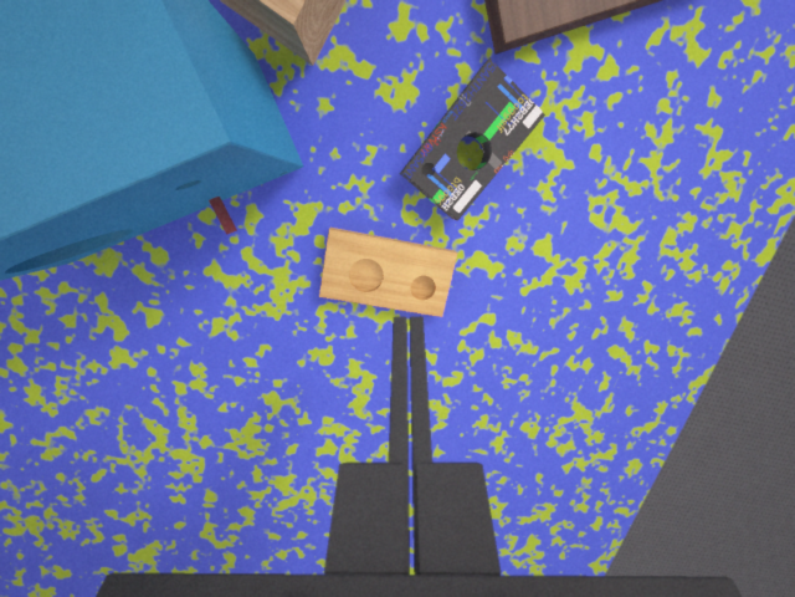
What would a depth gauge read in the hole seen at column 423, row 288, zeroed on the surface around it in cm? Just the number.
0.6
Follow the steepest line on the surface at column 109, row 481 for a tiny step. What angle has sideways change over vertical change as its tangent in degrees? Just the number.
90
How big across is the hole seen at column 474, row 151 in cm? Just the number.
1.8
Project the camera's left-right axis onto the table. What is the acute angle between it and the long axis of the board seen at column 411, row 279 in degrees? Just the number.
11
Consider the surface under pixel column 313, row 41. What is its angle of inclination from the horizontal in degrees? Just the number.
90
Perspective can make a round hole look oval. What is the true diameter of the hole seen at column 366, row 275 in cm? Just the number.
1.9
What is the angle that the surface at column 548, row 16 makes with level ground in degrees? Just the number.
0
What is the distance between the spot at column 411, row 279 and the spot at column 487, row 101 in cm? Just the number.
9.8
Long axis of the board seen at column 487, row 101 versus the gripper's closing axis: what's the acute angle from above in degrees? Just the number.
50
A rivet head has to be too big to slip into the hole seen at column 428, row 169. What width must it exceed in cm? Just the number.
0.7
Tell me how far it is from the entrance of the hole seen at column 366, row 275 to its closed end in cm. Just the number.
0.4
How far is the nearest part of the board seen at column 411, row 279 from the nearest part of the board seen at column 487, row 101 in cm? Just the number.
1.7
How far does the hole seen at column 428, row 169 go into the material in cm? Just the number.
0.3
